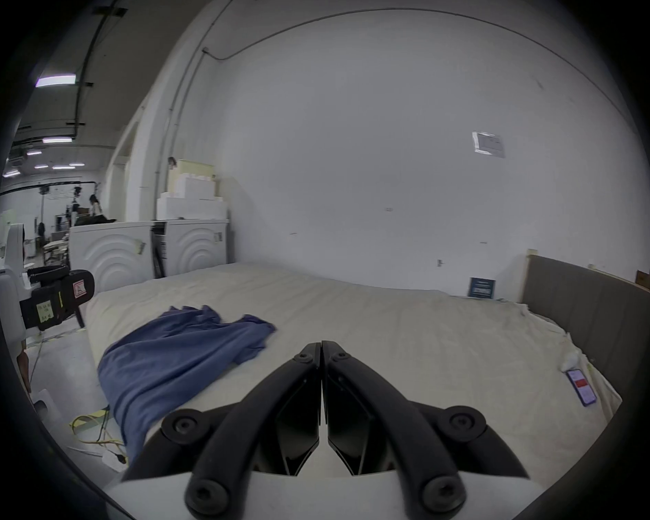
Q: How far does the camera sit from the surface at column 471, row 205 (centimeters)? Roughly is fine. Answer in a sentence.
A: I'd say 91 cm.
Q: camera to the surface at column 244, row 345 longer than camera to the surface at column 228, row 258? Answer yes or no.
A: no
Q: Check: the surface at column 425, row 330 nearer than 40 cm to camera? Answer yes or no.
A: no
